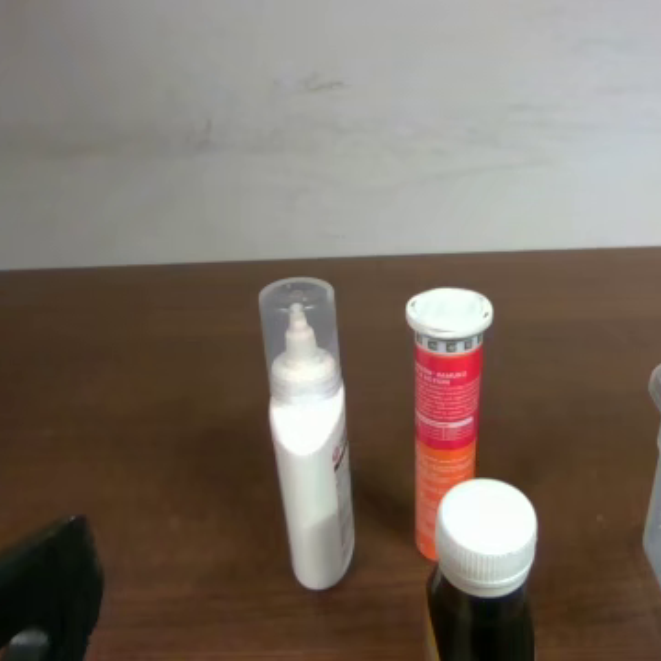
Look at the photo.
Question: Which side of the white bottle at column 307, row 404, left or right from the camera's view, is farther from the orange Redoxon tube for a hand to reach in? Return JSON.
Answer: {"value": "left"}

Question: From which side of the photo should a sideways-moving cover start so that the white bottle at column 307, row 404 stays visible longer than the orange Redoxon tube, right or left? Return JSON.
Answer: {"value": "right"}

